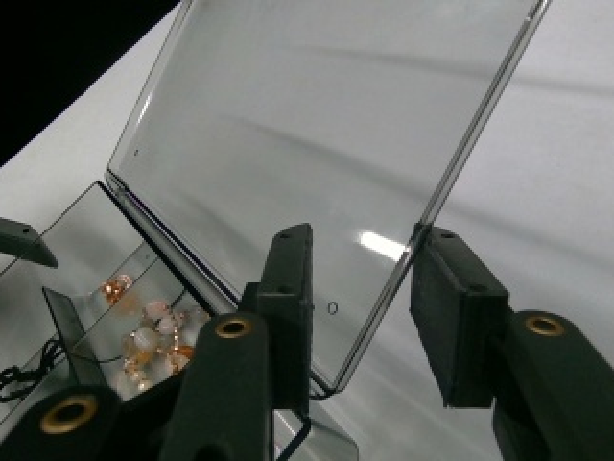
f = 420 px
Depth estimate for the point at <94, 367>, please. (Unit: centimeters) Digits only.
18.3
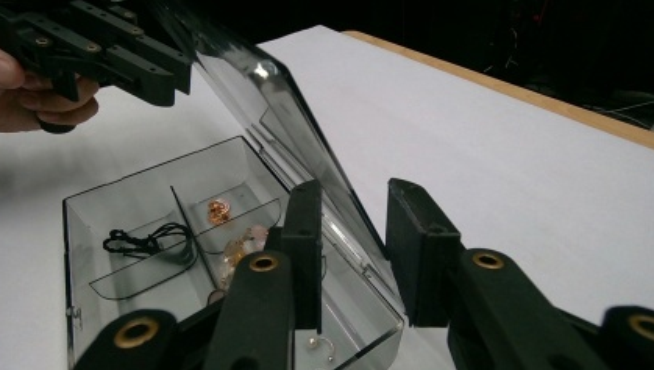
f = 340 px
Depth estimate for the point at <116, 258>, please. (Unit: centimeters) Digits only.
22.7
